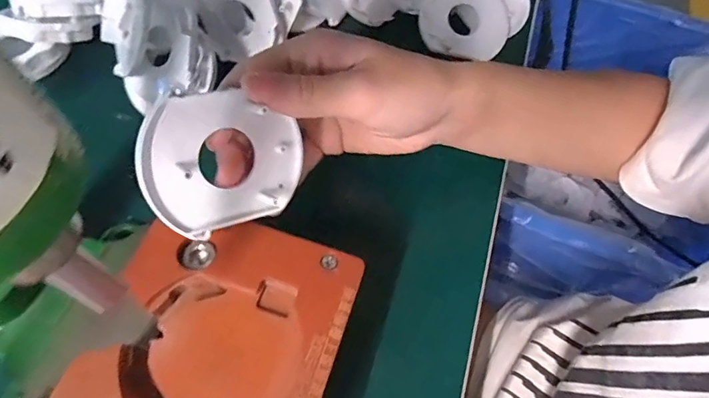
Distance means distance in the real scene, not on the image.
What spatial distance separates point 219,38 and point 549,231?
37.4 cm

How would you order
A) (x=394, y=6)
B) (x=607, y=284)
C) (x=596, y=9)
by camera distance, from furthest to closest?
(x=596, y=9) → (x=607, y=284) → (x=394, y=6)

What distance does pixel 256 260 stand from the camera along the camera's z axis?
0.691ft

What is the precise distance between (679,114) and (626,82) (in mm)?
40

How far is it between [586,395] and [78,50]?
431 mm

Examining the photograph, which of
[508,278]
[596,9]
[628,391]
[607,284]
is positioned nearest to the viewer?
[628,391]

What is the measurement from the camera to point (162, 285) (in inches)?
8.02

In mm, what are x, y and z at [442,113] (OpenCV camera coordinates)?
(41, -40, 217)

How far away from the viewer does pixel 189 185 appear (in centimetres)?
19.1

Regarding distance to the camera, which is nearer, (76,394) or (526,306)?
(76,394)

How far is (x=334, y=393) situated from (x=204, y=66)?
0.219 m

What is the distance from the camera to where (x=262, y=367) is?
19.5 centimetres

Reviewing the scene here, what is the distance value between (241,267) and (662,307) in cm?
23.4

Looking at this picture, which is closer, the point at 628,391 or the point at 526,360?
the point at 628,391

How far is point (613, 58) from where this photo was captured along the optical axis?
0.739 m

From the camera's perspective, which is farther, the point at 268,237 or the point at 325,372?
the point at 268,237

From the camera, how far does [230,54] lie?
1.151 ft

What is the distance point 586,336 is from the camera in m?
0.393

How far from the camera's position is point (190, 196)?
0.630 ft

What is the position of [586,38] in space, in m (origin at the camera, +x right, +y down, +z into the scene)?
(0.360, -0.249, 0.724)

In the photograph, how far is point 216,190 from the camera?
199 millimetres

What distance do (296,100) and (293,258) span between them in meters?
0.071

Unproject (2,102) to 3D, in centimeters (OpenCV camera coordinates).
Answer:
(-5.1, -1.4, 6.8)
